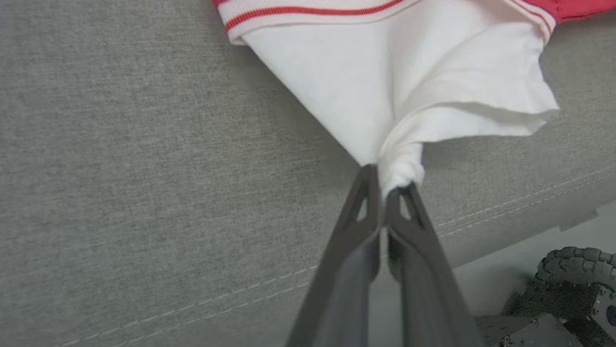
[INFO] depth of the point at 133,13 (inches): 6.2
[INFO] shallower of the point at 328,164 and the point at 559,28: point at 328,164
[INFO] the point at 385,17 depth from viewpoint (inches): 6.3
